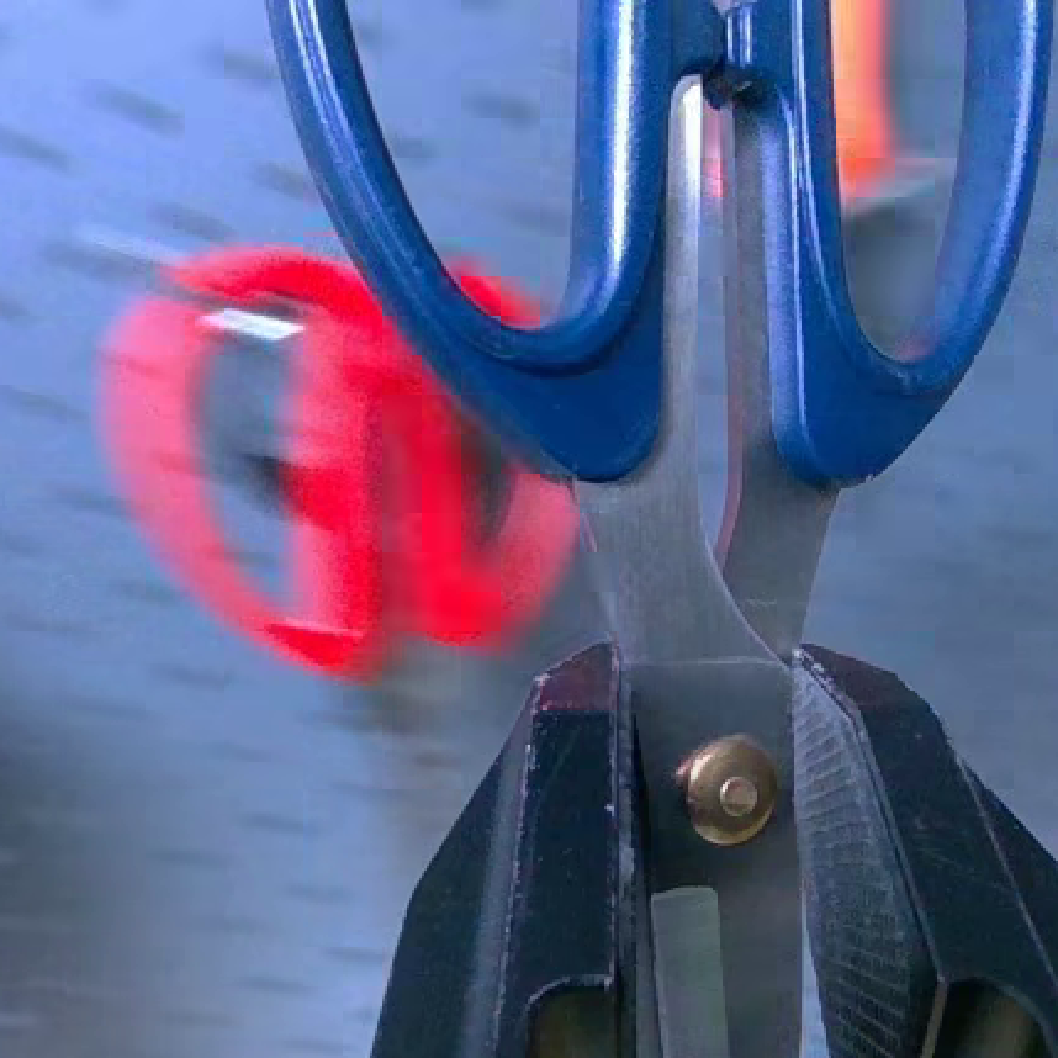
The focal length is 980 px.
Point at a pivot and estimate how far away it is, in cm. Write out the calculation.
Pixel: (728, 787)
Endpoints: (718, 738), (744, 841)
Size in pixels = √((744 - 718)² + (841 - 738)²) = 106 px
True size ≈ 1.0 cm
Distance = focal length × true size / size in pixels = 980 × 1.0 / 106 = 9.2 cm
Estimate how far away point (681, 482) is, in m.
0.089
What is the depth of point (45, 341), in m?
0.228
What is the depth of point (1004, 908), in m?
0.065
